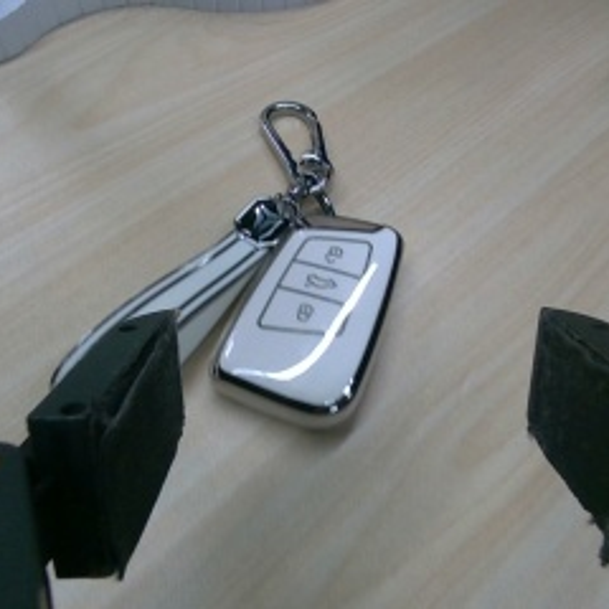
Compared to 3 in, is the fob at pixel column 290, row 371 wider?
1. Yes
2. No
2
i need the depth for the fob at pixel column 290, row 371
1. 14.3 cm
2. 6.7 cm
1
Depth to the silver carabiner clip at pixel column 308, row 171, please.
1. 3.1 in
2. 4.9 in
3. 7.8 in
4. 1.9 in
3
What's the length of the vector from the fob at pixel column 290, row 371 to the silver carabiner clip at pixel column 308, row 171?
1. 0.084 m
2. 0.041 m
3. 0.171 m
1
